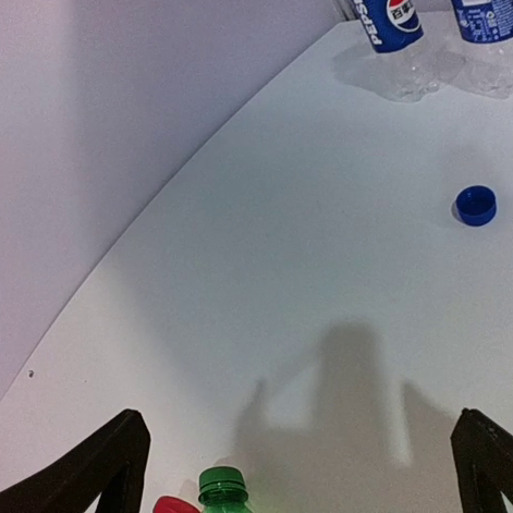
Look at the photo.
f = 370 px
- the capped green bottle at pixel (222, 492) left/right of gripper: left
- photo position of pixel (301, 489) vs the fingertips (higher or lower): lower
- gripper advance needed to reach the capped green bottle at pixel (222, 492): 2 inches
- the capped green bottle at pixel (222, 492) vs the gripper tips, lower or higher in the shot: lower
